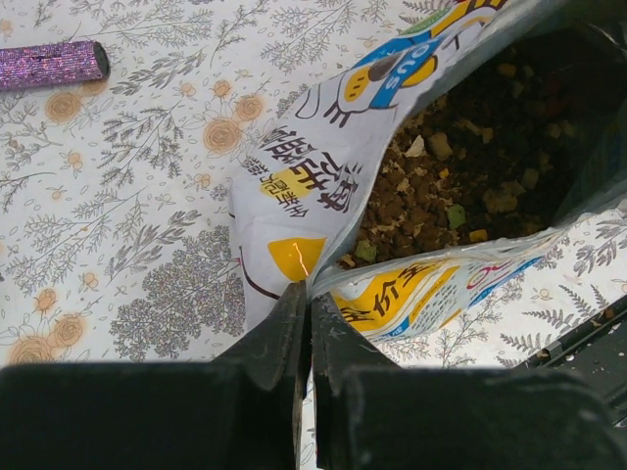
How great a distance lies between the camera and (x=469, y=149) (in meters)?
0.272

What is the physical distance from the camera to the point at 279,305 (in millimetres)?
118

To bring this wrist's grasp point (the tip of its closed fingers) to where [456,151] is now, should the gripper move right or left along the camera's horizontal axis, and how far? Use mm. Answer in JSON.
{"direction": "right", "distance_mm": 93}

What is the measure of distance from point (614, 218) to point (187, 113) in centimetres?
43.6

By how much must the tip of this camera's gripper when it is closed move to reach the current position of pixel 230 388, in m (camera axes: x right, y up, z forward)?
(-0.005, 0.007, -0.113)

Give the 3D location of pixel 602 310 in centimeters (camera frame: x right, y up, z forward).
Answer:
(25.9, -6.8, 37.2)

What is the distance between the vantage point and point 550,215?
0.849 feet

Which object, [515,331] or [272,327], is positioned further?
[515,331]

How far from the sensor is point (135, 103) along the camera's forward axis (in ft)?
1.488

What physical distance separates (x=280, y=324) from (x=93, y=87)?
1.532 ft

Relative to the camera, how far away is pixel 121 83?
0.461 meters

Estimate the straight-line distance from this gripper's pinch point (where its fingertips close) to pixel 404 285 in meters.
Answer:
0.047

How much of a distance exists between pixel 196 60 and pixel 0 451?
493 mm

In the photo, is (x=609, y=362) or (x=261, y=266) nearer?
(x=261, y=266)

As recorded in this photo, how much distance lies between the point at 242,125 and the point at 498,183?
0.270 m

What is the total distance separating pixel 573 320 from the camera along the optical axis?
0.371 metres

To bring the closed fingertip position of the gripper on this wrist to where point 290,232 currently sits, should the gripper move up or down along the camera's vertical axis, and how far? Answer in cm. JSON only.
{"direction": "up", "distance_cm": 2.1}

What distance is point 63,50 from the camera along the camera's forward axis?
17.00 inches

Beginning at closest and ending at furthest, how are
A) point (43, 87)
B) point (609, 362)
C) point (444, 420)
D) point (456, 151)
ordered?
1. point (444, 420)
2. point (456, 151)
3. point (609, 362)
4. point (43, 87)

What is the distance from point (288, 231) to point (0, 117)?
464 mm

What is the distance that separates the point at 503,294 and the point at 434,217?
172 millimetres

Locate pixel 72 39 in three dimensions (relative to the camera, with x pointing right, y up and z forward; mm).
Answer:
(-277, 224, 480)

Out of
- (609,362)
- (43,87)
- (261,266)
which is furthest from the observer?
(43,87)

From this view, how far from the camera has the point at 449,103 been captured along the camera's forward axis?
27.1cm

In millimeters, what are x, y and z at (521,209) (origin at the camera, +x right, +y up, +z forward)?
(131, 16, 263)

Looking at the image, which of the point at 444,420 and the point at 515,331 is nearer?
the point at 444,420

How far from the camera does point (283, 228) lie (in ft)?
0.533
